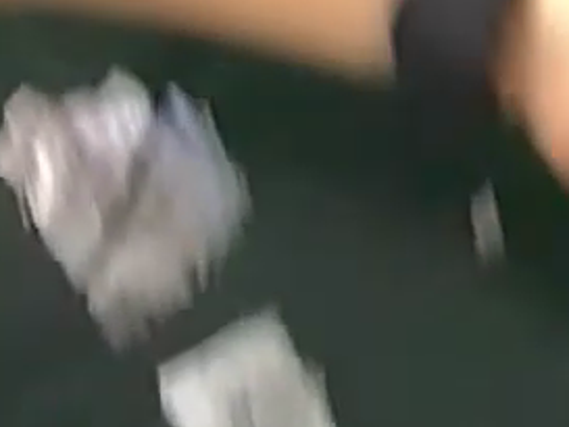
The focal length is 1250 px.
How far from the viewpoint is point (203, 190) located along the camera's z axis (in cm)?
33.9

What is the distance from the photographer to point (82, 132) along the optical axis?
347 millimetres

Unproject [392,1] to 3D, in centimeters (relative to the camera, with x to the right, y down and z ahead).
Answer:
(2.3, -4.4, 26.1)

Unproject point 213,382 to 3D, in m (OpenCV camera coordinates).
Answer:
(-0.019, 0.045, 0.332)

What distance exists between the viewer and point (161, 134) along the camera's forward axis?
0.34 metres

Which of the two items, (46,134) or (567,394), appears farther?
(567,394)

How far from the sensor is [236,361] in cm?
33.3

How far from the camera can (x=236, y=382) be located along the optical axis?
1.090 ft

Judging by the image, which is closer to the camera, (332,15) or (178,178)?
(332,15)

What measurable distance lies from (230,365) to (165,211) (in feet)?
0.15

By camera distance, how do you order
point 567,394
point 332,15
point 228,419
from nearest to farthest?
point 332,15
point 228,419
point 567,394

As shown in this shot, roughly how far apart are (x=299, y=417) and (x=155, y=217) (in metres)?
0.07

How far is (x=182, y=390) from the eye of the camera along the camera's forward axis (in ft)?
1.09

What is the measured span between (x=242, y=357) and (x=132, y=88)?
0.264ft

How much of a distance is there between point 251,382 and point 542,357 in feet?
0.39

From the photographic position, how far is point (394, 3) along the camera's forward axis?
0.26 meters

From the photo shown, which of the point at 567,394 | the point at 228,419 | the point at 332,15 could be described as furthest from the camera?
the point at 567,394

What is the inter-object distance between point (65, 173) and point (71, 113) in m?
0.02

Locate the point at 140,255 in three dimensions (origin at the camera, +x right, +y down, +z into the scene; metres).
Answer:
(-0.038, 0.011, 0.340)

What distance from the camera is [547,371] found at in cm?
40.5

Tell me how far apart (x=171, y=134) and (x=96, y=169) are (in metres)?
0.03

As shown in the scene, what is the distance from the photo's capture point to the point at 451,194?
1.331ft
